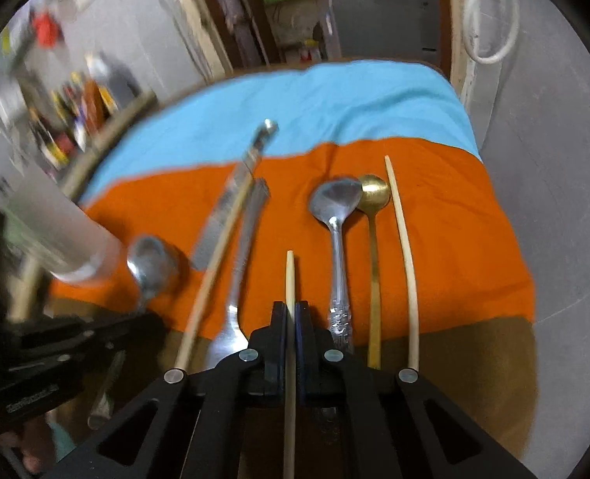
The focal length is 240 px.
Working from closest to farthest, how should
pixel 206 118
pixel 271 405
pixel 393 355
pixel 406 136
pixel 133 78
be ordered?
pixel 271 405 < pixel 393 355 < pixel 406 136 < pixel 206 118 < pixel 133 78

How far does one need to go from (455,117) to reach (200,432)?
301mm

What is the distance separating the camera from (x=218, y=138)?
230mm

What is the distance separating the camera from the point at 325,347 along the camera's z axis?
3.32 inches

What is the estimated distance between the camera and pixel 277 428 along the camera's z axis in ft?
0.30

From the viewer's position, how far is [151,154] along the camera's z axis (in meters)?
0.24

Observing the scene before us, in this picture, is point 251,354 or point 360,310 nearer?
point 251,354

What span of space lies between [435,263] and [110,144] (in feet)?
2.28

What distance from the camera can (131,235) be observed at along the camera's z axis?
0.19 m

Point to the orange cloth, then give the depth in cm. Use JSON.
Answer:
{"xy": [446, 228], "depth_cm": 13.6}

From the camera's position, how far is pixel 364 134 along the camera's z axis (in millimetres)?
191

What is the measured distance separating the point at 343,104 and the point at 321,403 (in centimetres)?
24.1

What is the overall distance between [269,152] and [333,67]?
15.1 centimetres

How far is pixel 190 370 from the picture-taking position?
0.380 feet

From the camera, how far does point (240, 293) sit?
0.14 m

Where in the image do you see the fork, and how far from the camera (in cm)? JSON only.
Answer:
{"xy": [243, 259], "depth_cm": 14.9}

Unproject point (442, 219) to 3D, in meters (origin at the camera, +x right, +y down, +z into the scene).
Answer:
(0.099, -0.014, 0.140)

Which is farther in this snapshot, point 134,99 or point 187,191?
point 134,99

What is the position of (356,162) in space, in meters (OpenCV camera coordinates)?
(0.049, -0.061, 0.179)
